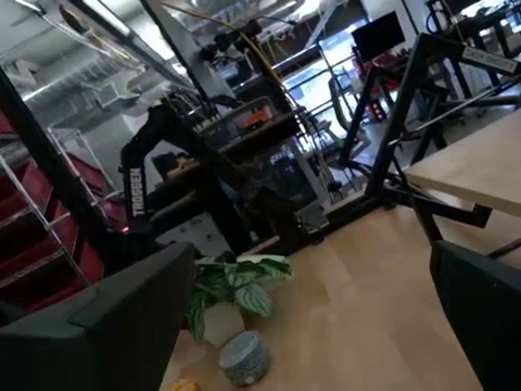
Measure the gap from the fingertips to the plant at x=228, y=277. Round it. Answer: 40 cm, roughly.
